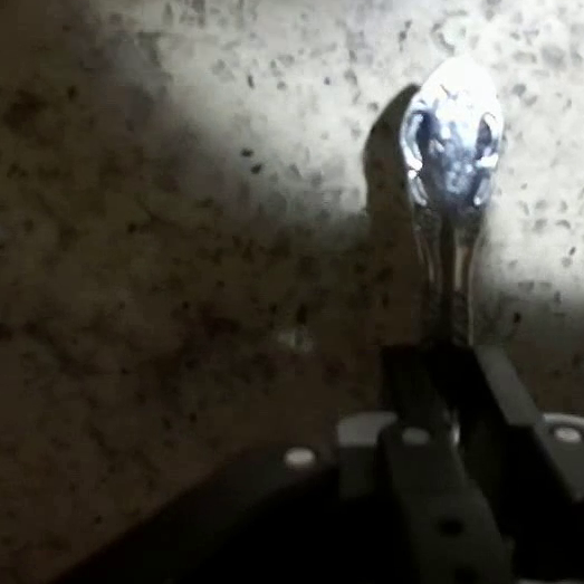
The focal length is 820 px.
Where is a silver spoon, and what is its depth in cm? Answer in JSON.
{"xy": [453, 147], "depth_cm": 16.8}
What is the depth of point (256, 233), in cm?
17.9
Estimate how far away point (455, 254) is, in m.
0.17
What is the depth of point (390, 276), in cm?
18.5
